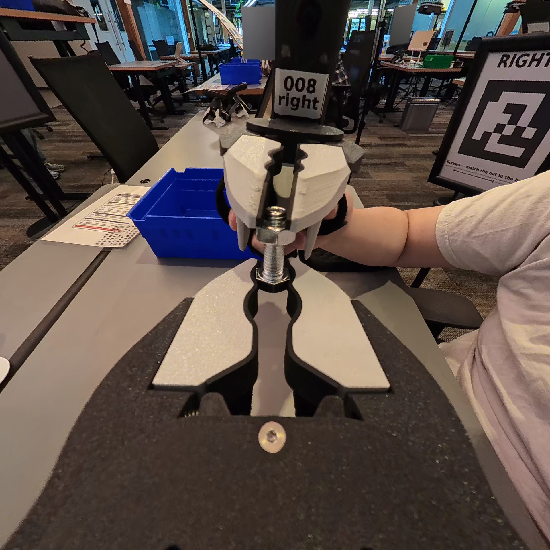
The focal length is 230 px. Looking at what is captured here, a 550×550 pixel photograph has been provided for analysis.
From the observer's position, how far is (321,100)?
176mm

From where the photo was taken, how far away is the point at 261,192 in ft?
0.304

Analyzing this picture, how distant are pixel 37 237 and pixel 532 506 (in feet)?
2.926

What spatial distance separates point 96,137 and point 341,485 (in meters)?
1.263

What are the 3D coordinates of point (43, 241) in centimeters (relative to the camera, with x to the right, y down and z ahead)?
(-50.2, -7.2, 50.1)

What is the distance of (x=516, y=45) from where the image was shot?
1.519 ft

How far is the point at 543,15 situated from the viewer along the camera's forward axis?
7.152 feet

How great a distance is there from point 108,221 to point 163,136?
12.378 ft

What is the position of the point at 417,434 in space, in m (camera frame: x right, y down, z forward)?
(0.033, 0.037, 0.054)

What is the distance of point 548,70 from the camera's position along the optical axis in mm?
443

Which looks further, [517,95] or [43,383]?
[517,95]

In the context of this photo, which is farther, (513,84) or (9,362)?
(513,84)

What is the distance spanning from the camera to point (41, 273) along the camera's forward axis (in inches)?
17.05

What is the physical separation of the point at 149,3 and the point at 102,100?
22.157 ft

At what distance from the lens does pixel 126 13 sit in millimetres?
4210

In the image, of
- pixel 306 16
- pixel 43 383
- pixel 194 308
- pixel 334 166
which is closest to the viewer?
pixel 194 308

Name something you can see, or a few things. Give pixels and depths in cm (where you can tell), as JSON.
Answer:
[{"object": "blue bin", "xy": [190, 214]}, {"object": "framed sign", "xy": [500, 119], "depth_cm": 52.6}, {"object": "printed sheet", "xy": [101, 217], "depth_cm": 56.9}, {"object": "grey table", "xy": [89, 297], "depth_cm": 39.2}, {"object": "silver bolt", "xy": [273, 259], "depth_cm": 10.6}, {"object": "hex nut", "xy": [275, 236], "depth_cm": 9.4}]

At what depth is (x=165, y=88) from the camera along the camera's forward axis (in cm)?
408.4
